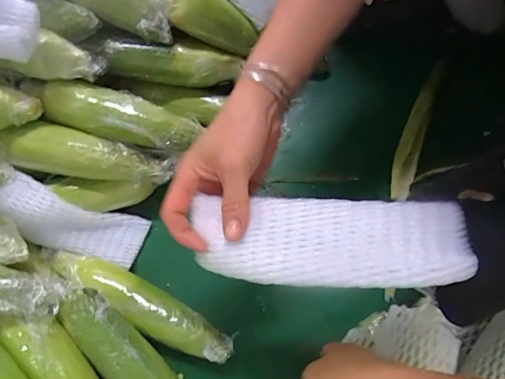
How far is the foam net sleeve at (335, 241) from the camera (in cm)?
30.6
